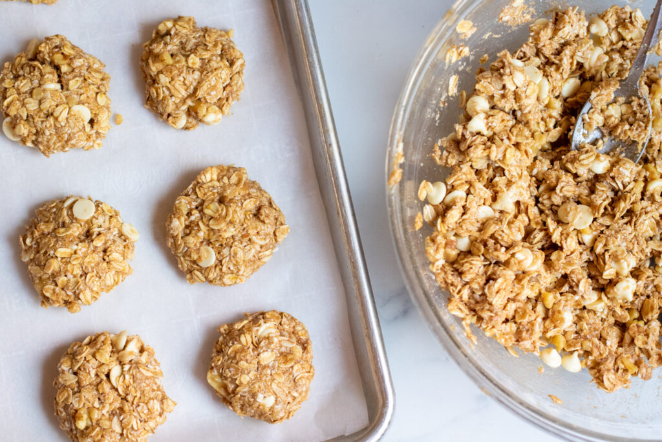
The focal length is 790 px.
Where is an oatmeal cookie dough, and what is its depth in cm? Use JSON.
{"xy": [224, 226], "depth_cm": 38.1}
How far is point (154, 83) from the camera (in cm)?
38.5
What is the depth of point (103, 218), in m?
0.38
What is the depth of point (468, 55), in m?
0.38
